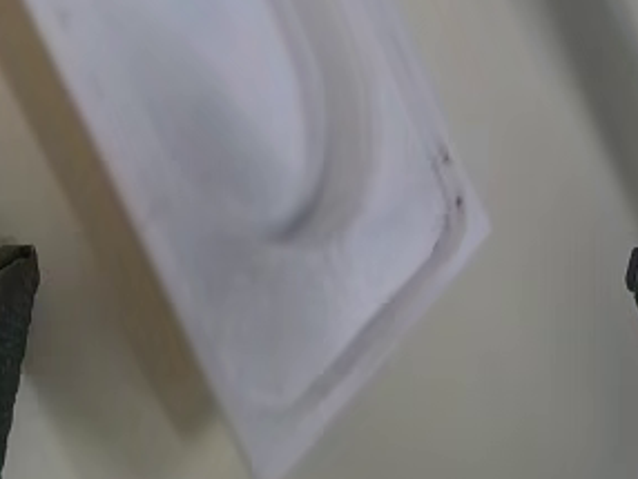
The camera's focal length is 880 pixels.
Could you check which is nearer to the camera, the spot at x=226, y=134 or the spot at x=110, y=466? spot at x=110, y=466
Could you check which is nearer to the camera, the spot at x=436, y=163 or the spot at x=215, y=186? spot at x=215, y=186
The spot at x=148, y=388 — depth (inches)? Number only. 4.5
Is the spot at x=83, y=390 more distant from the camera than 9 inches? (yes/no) No
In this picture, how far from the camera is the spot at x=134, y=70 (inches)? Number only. 4.8
